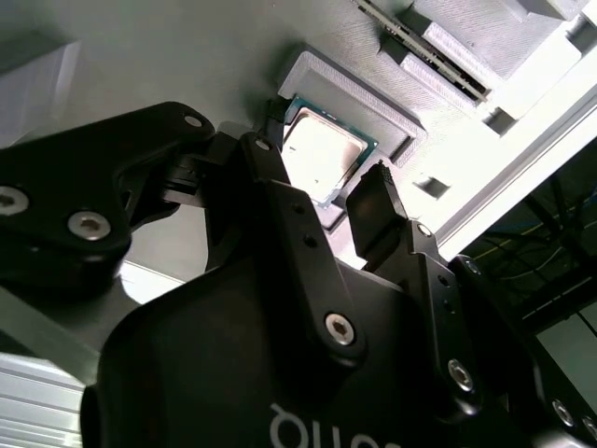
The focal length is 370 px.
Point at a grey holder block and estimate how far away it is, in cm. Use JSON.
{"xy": [38, 64], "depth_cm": 11.5}
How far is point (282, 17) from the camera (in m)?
0.126
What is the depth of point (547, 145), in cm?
16.6
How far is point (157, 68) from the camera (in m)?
0.135
